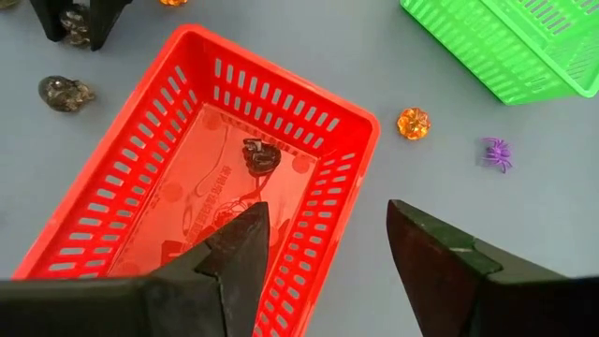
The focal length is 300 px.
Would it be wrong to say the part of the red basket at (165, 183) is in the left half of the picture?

no

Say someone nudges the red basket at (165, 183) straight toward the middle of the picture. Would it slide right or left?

right

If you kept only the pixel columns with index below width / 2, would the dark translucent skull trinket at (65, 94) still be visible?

yes

